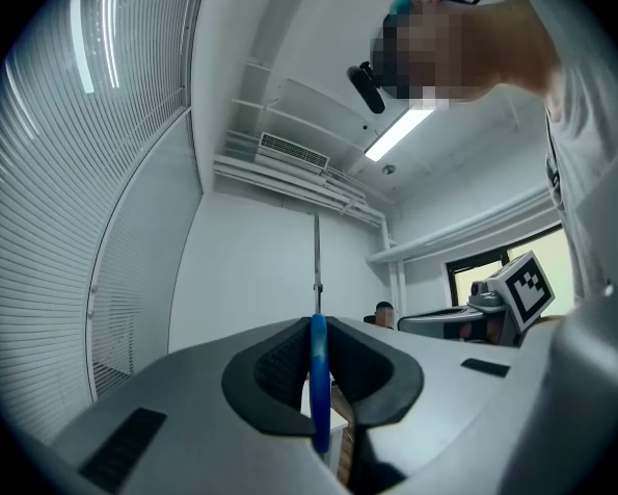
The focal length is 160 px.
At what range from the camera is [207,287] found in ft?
5.330

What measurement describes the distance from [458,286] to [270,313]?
2881 mm

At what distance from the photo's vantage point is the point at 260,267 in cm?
197.2

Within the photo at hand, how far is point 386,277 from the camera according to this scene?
292.6 cm

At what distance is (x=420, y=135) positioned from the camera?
64.70 inches

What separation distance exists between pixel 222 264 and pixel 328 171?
198.9cm

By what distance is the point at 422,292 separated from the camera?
2.176m

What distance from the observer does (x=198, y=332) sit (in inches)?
56.28

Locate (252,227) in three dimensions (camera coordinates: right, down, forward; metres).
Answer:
(-0.774, -0.277, 2.094)

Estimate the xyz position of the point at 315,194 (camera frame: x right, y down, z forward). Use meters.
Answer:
(0.089, -0.780, 2.247)

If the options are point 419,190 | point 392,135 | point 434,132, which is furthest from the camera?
point 419,190

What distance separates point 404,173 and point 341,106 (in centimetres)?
157.7

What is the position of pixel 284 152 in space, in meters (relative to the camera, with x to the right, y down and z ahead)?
(-0.303, -1.123, 1.673)

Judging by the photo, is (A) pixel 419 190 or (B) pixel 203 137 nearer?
(B) pixel 203 137

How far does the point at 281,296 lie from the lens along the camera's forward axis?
197.5 cm

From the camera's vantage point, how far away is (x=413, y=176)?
2337mm

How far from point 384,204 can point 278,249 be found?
235.4 centimetres

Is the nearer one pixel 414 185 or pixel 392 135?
pixel 392 135

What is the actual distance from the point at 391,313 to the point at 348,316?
941 millimetres

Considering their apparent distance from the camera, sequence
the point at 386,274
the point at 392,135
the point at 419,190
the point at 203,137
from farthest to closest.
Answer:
the point at 386,274 → the point at 419,190 → the point at 392,135 → the point at 203,137

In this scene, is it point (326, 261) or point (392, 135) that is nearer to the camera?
point (392, 135)

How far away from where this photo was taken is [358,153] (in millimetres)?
2118

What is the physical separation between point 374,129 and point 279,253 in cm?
219.2
